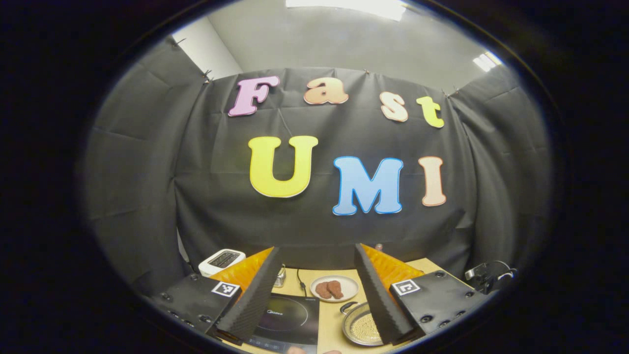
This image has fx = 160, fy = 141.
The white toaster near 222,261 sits 18.6 inches from the camera.
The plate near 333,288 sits 20.4 inches from the camera.
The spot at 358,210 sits 29.3 inches from the camera.
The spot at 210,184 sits 28.7 inches from the camera.
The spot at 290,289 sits 20.8 inches from the camera.
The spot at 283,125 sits 32.0 inches from the camera.
